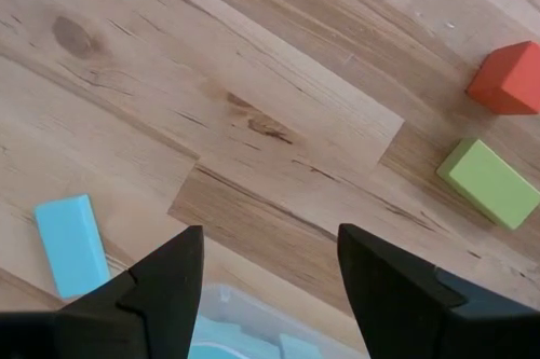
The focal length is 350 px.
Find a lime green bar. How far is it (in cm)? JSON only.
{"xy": [491, 182], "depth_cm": 21.9}
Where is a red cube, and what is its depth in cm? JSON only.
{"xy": [518, 76], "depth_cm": 19.5}
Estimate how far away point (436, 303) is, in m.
0.060
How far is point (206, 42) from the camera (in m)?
0.214
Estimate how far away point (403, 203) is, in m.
0.235
